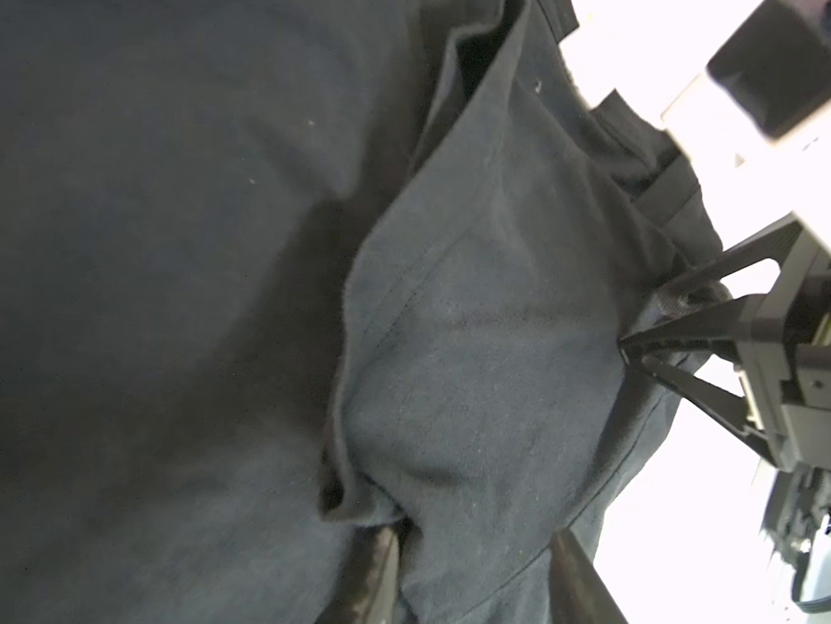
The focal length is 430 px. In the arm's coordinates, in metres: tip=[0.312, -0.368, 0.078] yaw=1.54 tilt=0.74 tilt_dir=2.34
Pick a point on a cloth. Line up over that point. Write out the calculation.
Cloth: pixel (142, 277)
Spot straight below the gripper: (385, 490)
Offset right in the picture ≈ -0.064 m
Offset up in the picture ≈ 0.060 m
Picture right, in the arm's axes = (cos(yaw), sin(yaw)) = (cos(1.54), sin(1.54)) = (0.031, 1.000)
Picture up, in the arm's axes = (-sin(yaw), cos(yaw)) = (-1.000, 0.031)
Move = offset right × picture right + offset up × picture up = -0.064 × (0.031, 1.000) + 0.060 × (-1.000, 0.031) = (-0.062, -0.062) m
Goal = tip + move = (0.312, -0.368) + (-0.062, -0.062) = (0.250, -0.430) m
Length of the move = √((-0.062)² + (-0.062)²) = 0.088 m
Lined up already (within 0.02 m)? 0.088 ≥ 0.02, so no
